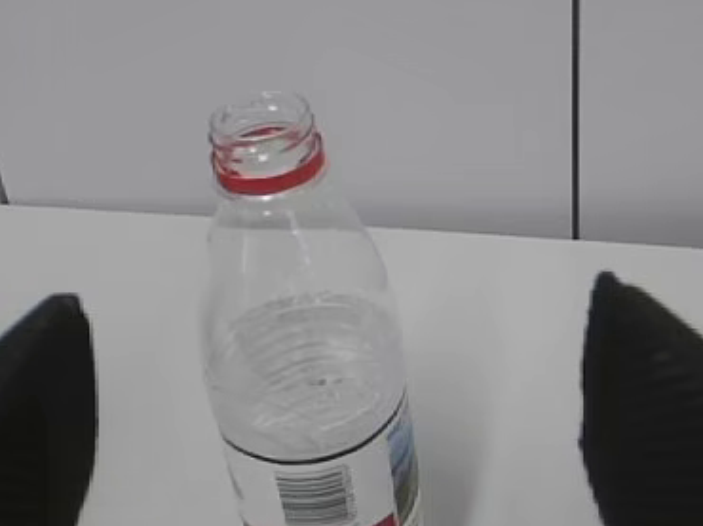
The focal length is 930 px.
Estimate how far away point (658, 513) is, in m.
0.098
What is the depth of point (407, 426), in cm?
30.6
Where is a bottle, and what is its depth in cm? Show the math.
Pixel: (314, 411)
Edge pixels: (205, 384), (403, 358)
Apparent span = sqrt((403 - 205)^2 + (384 - 358)^2) = 200 px
True span: about 6.2 cm
Depth = focal length * true span / apparent span = 930 * 6.2 / 200 = 28.8 cm
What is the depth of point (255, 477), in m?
0.289
